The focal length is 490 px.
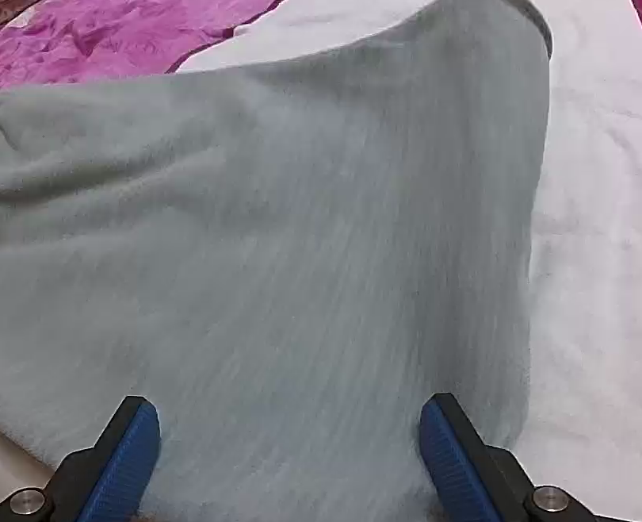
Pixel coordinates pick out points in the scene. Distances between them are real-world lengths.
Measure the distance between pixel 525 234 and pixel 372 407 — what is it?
68 mm

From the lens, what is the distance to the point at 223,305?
0.15 metres

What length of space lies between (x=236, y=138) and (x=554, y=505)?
163 millimetres

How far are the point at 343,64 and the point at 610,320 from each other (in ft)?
0.46

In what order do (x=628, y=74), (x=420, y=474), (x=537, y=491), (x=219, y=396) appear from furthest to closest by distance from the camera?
1. (x=628, y=74)
2. (x=219, y=396)
3. (x=420, y=474)
4. (x=537, y=491)

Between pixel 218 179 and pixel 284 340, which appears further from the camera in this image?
pixel 218 179

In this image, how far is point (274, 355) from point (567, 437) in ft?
0.28

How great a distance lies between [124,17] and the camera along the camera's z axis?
0.41m

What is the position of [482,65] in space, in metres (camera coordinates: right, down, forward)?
(0.058, -0.069, 0.157)

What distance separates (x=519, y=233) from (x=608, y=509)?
0.08 metres

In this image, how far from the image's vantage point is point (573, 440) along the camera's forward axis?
0.368ft

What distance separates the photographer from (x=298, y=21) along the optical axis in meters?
0.31

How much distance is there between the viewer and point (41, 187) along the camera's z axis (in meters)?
0.19

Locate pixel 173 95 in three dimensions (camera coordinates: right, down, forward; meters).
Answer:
(-0.067, -0.077, 0.209)

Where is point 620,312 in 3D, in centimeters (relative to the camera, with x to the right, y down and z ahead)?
(9.5, 1.5, 13.2)

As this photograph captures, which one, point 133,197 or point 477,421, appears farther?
point 133,197

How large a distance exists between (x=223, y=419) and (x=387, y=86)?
0.13m

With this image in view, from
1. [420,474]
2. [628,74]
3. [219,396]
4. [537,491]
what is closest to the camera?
[537,491]

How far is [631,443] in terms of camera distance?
0.353 feet

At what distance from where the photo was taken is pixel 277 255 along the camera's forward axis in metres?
0.15

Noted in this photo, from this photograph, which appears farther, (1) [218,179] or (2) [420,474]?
(1) [218,179]

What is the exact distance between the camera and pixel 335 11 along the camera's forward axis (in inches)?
12.28

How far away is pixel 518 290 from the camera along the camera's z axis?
0.13m
